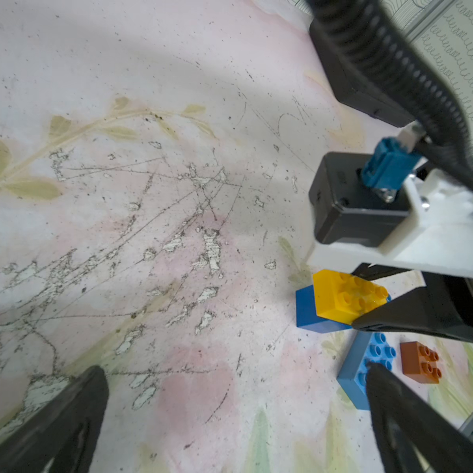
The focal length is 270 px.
TCP lateral offset to the square blue brick at (371, 349) - 5 inches to the right.
the square blue brick at (371, 349) forward distance from tips along the tool axis - 4 inches.
